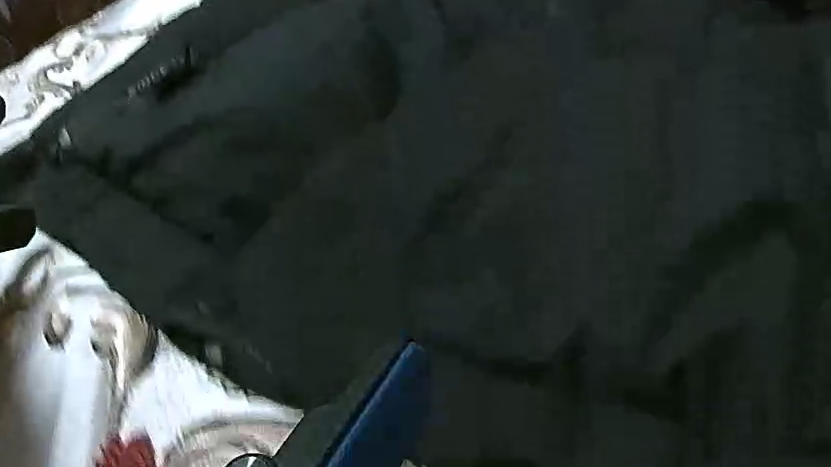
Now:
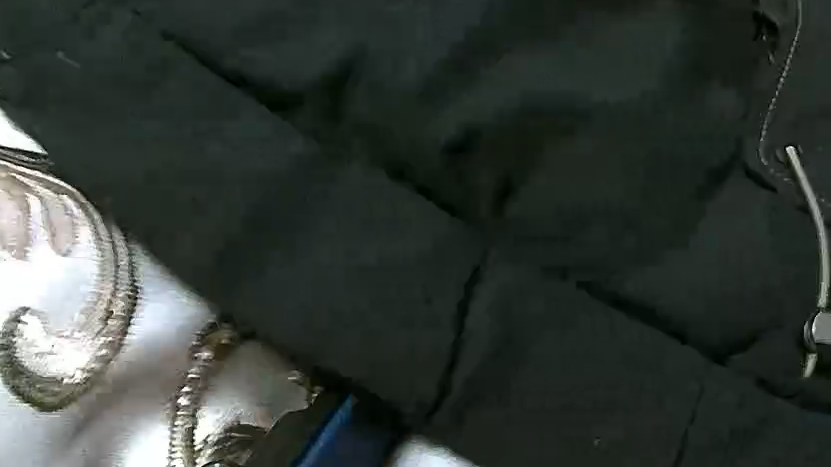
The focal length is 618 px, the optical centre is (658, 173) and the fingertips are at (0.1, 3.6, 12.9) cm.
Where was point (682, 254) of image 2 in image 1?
out of view
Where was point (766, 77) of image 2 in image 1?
out of view
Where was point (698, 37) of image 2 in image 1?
[807, 250]
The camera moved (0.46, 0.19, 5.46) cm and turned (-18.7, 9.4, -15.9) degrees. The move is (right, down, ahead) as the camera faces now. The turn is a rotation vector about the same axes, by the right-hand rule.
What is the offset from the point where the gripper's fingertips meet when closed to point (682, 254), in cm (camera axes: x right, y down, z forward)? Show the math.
Match in image 1: out of view, so can't triangulate
Estimated depth ≈ 12.3 cm
Right of the camera = (x - centre x) * depth / focal length = (682 - 658) * 12.3 / 618 = 0.5 cm
Down from the camera = (y - centre y) * depth / focal length = (254 - 173) * 12.3 / 618 = 1.6 cm
From the fingertips = (right, down, depth) - fingertips = (0.5, 1.6, 12.3) - (0.1, 3.6, 12.9) = (0.4, -2.0, -0.6) cm
Would the fingertips close on that exact spot? no
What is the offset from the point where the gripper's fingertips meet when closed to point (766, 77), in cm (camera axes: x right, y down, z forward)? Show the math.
Match in image 1: out of view, so can't triangulate
Estimated depth ≈ 15.7 cm
Right of the camera = (x - centre x) * depth / focal length = (766 - 658) * 15.7 / 618 = 2.7 cm
Down from the camera = (y - centre y) * depth / focal length = (77 - 173) * 15.7 / 618 = -2.4 cm
From the fingertips = (right, down, depth) - fingertips = (2.7, -2.4, 15.7) - (0.1, 3.6, 12.9) = (2.6, -6.0, 2.8) cm
Would the fingertips close on that exact spot? no
